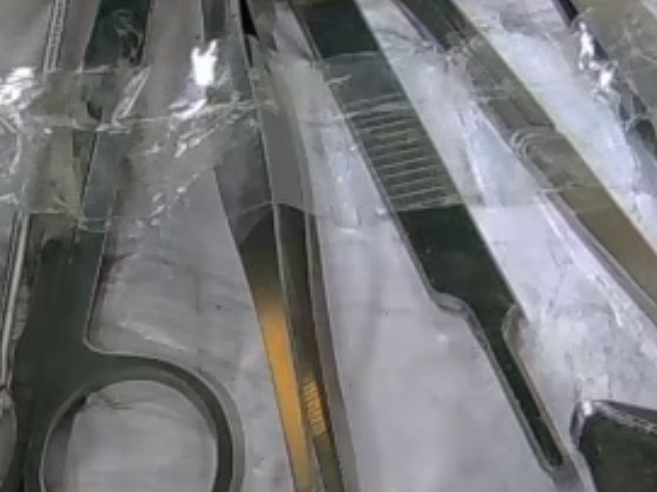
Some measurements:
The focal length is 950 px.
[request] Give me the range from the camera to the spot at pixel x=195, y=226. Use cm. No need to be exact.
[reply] 12 cm
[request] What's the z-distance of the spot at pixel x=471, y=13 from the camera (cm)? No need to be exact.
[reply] 15 cm
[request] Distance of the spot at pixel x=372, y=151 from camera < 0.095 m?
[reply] no
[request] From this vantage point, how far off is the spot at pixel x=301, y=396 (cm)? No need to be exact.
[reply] 10 cm
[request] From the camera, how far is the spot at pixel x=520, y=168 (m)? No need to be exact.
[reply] 0.13 m
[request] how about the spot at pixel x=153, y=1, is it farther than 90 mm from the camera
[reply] yes
